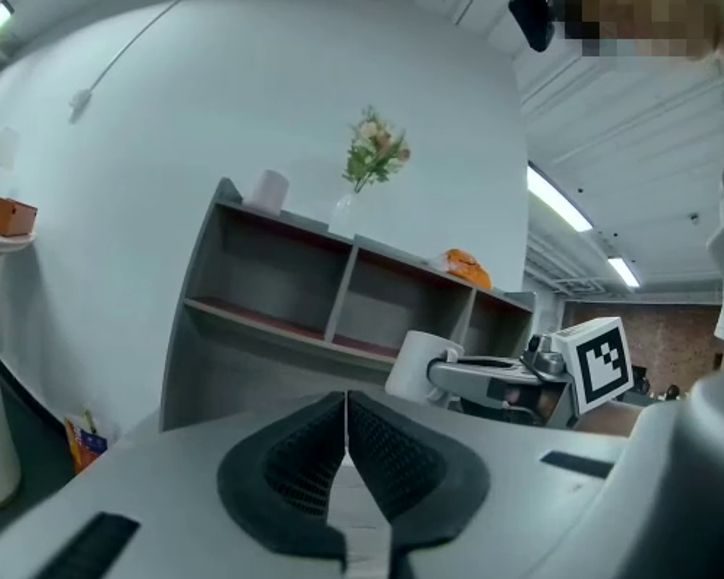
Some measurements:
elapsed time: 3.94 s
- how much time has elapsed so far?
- 3.94 s
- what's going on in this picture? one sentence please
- a wrist camera view shows a black gripper in front of a grey shelf unit with a vase of flowers on top, while another gripper with a black and white marker on it is by a white mug.
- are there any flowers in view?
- yes, there are
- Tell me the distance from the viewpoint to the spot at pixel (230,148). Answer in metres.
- Looks like 0.50 m.
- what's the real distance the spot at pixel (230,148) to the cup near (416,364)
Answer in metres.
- It's about 0.71 m.
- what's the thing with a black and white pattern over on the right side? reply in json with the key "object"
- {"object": "square visual marker tag"}
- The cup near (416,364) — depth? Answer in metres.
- 0.25 m, roughly.
